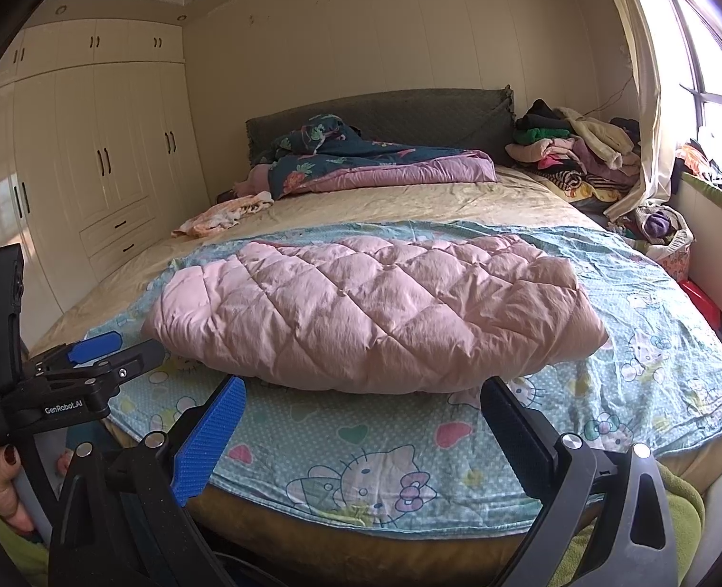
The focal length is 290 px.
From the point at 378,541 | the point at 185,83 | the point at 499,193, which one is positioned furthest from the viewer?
the point at 185,83

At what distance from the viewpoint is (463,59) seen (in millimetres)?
1622

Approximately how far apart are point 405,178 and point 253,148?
1.486m

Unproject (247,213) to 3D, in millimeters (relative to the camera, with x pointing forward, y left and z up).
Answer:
(1322, 557, 393)

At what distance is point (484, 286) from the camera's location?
0.276m

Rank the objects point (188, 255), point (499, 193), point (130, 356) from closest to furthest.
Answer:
1. point (130, 356)
2. point (188, 255)
3. point (499, 193)

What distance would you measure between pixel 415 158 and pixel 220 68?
222.7cm

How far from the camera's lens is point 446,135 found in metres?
1.794

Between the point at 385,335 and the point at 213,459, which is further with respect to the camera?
the point at 385,335

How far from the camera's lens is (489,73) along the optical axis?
1635mm

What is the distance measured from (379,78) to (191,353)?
2372 millimetres

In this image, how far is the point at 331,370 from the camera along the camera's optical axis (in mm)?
248

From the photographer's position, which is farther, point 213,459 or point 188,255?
point 188,255

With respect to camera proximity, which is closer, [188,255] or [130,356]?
[130,356]

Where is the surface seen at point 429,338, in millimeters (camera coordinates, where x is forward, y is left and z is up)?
(233, -56, -37)

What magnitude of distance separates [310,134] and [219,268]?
1.390 metres

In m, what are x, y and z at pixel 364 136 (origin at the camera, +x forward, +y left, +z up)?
(1.919, -0.020, 1.148)

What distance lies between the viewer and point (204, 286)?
0.360 m

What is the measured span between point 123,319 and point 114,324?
2.9 cm

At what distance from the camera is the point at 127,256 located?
5.620ft

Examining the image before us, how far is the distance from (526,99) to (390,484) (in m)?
2.594

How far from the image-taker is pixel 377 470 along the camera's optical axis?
8.62 inches

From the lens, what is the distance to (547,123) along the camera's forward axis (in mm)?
1301
